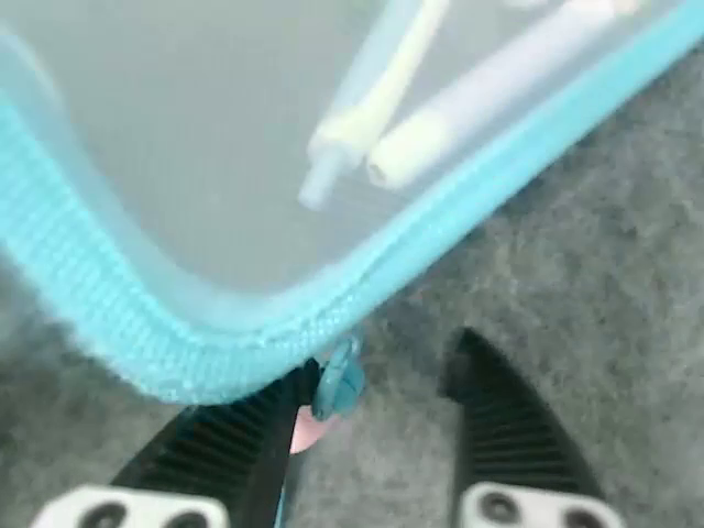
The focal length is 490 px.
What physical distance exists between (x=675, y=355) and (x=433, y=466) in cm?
9.0

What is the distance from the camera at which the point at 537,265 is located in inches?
6.41

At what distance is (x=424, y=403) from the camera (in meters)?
0.16

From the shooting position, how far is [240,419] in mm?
97

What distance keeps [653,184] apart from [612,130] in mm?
23

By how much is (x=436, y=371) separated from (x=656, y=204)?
9.1cm

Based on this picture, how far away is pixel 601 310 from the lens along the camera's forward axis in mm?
165

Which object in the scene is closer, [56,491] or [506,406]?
[506,406]

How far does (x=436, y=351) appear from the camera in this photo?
163 mm

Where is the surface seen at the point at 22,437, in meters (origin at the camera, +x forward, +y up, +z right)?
(0.157, -0.055, -0.108)

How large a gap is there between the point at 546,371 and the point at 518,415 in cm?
7.4

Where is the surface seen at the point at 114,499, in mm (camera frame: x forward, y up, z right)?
(74, -35, -37)

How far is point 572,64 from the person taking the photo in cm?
16.0

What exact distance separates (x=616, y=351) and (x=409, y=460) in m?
0.08

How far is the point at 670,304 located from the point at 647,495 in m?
0.07

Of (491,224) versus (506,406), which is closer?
(506,406)

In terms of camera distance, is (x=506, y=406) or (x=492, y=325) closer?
(x=506, y=406)

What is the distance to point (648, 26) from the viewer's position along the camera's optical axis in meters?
0.16

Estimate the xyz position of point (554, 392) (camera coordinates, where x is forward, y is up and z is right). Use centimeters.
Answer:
(16.6, -4.3, 6.4)

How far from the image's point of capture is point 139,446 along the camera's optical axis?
0.524ft

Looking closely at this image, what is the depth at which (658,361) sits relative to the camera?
0.17 meters
